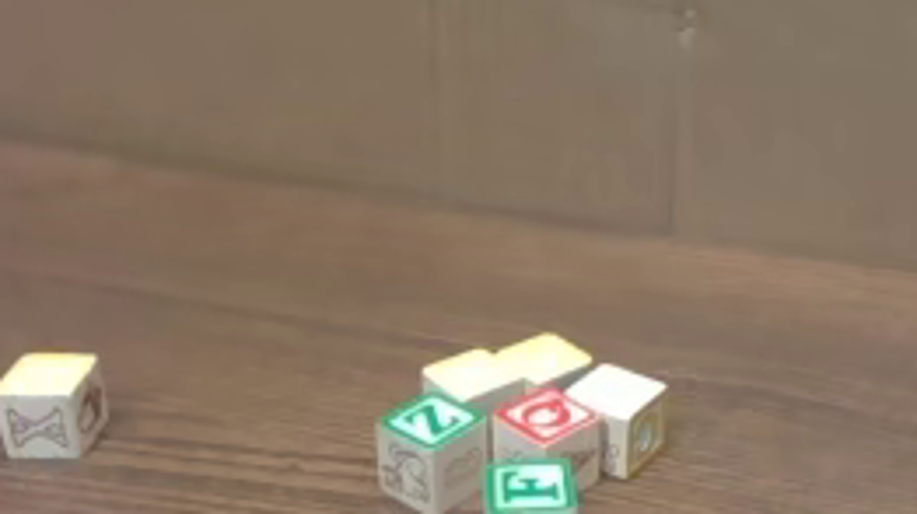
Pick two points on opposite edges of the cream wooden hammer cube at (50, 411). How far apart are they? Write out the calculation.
Actual size ≈ 4.0 cm
Opposite edges: (50, 354), (50, 456)
Size in pixels = 456 - 354 = 102 px
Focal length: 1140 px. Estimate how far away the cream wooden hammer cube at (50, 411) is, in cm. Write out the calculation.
Depth = focal length * actual size / size in pixels = 1140 * 4.0 / 102 = 44.7 cm
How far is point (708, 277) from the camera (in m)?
0.612
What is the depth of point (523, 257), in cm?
62.9
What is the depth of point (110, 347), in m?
0.524
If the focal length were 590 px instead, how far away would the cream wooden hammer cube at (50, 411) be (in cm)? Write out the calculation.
Depth = focal length * actual size / size in pixels = 590 * 4.0 / 102 = 23.1 cm
